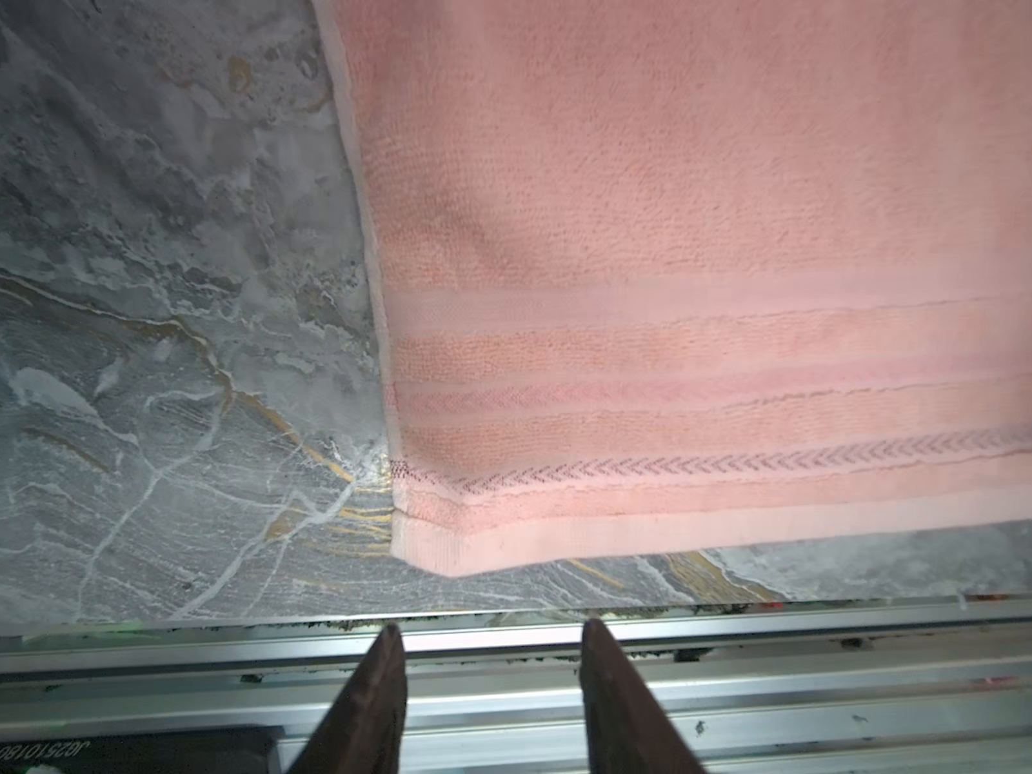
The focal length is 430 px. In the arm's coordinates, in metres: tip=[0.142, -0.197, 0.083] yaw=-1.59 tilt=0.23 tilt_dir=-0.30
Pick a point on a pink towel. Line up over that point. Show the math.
Pink towel: pixel (689, 200)
Spot straight below the gripper: (475, 488)
Gap right in the image ≈ 0.070 m
Gap up in the image ≈ 0.095 m
Image right, in the arm's axes = (cos(yaw), sin(yaw)) = (cos(-1.59), sin(-1.59)) = (-0.019, -1.000)
Image up, in the arm's axes = (-sin(yaw), cos(yaw)) = (1.000, -0.019)
Move = gap right × image right + gap up × image up = 0.070 × (-0.019, -1.000) + 0.095 × (1.000, -0.019) = (0.094, -0.072) m
Target = tip + move = (0.142, -0.197) + (0.094, -0.072) = (0.236, -0.269) m
Length of the move = √(0.094² + (-0.072)²) = 0.118 m
Lined up before moving (within 0.02 m)? 0.118 ≥ 0.02, so no
